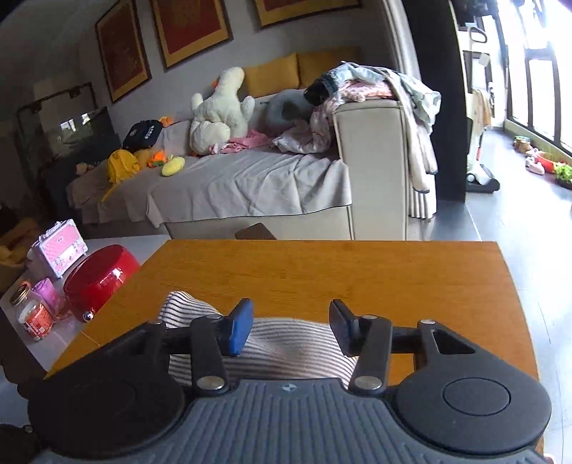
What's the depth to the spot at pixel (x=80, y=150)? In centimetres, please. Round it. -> 185 cm
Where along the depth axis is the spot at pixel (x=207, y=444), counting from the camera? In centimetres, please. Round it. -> 4 cm
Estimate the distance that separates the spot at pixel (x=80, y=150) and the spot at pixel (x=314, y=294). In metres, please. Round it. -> 2.72 m
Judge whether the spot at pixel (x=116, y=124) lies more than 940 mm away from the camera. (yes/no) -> Yes
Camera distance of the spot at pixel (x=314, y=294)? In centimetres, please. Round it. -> 30 cm
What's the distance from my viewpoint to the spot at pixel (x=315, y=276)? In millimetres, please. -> 328 mm
